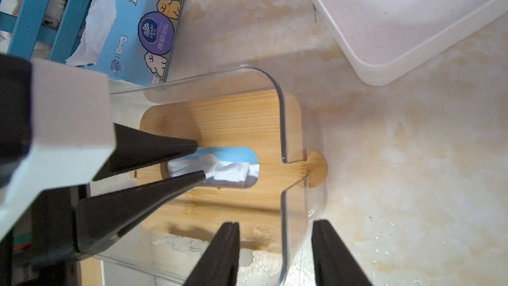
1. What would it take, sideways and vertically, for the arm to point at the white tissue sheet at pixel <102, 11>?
I'd say 22.8 cm left and 7.1 cm up.
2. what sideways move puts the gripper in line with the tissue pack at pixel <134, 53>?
It's 17.0 cm left.
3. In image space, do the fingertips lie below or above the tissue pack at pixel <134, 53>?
The fingertips appear below the tissue pack at pixel <134, 53> in the picture.
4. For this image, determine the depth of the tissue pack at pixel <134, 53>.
It's roughly 26.5 cm from the lens.
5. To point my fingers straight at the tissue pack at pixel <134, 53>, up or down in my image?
Up in the wrist-cam view.
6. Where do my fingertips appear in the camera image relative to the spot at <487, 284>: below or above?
The fingertips appear above the spot at <487, 284> in the camera image.
